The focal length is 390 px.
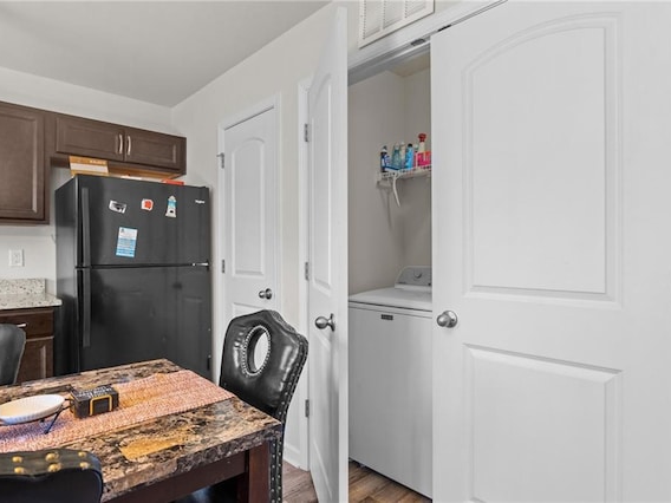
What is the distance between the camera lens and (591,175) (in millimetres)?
1233

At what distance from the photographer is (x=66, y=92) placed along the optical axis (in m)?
2.96

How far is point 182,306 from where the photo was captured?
2802 millimetres

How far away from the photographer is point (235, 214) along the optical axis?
270 centimetres

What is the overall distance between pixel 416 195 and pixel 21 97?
2929 millimetres

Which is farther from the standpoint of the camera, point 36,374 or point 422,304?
point 36,374

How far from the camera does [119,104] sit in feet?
10.5

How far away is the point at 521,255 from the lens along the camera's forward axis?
4.52 ft

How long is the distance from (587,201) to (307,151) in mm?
1327

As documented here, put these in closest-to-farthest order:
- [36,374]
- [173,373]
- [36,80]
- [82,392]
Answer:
1. [82,392]
2. [173,373]
3. [36,374]
4. [36,80]

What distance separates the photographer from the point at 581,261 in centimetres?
126

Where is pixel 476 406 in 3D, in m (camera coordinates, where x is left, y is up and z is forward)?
(-0.53, -0.58, 1.50)

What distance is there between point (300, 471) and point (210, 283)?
1466 millimetres

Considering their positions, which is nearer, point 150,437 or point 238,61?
point 150,437

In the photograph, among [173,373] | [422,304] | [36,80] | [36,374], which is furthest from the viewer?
[36,80]

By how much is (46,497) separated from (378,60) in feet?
6.11

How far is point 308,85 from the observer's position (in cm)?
210

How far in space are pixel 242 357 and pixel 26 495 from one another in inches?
35.6

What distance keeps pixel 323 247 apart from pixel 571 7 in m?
1.17

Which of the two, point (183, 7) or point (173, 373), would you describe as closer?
point (173, 373)

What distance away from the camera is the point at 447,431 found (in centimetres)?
159

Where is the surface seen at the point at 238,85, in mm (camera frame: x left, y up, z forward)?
(672, 1137, 2672)

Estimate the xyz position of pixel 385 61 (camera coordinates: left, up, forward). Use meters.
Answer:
(-0.23, 0.86, 1.81)
